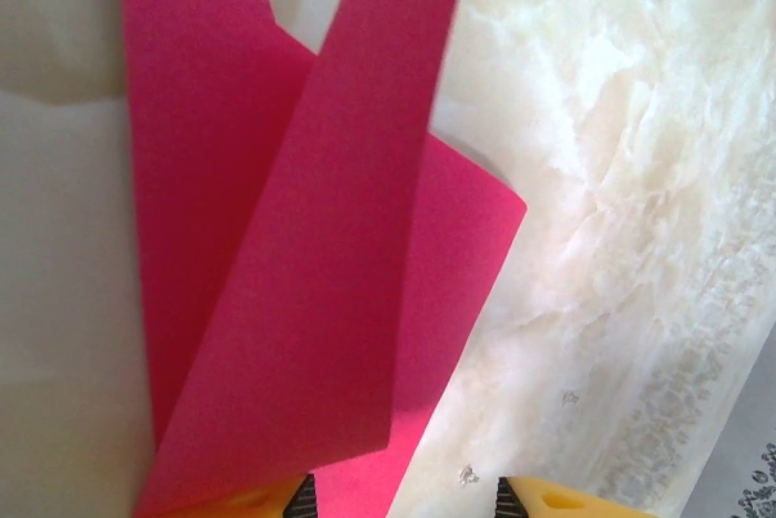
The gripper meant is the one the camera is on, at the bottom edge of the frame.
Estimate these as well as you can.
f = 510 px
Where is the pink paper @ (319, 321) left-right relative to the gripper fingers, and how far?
Left 1.3 cm.

